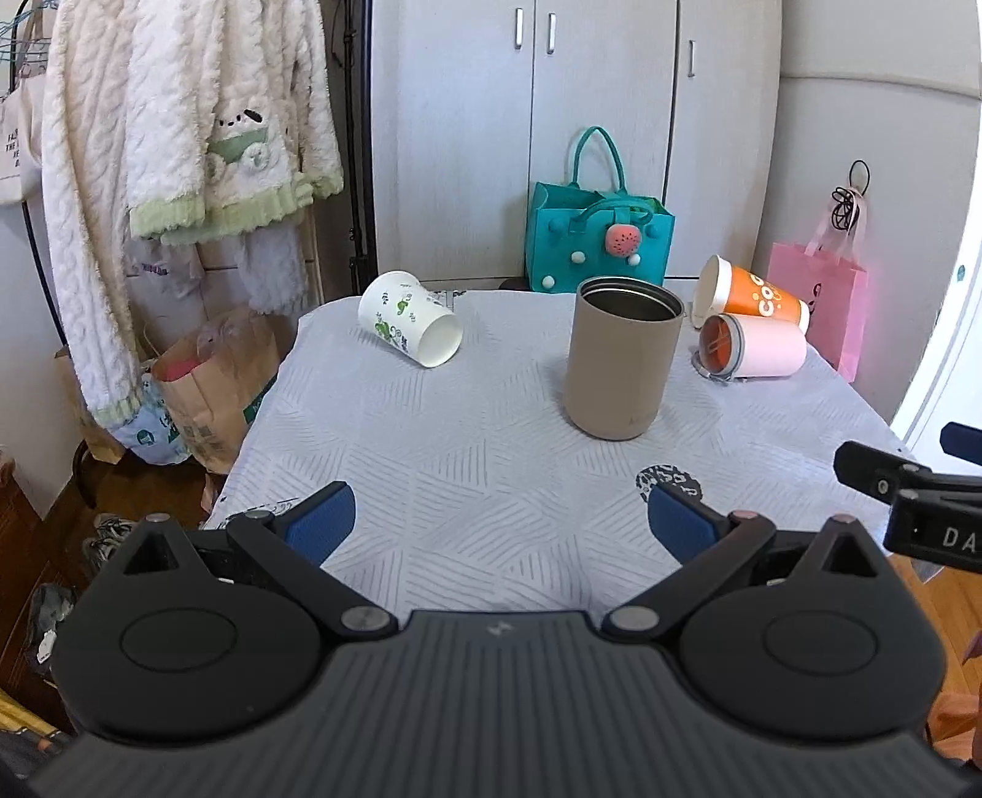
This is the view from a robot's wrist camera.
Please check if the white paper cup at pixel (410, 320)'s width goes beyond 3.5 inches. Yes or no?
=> No.
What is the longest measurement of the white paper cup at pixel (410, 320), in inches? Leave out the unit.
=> 4.0
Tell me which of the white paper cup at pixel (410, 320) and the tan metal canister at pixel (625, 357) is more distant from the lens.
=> white paper cup
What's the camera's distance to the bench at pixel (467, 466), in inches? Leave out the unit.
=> 12.1
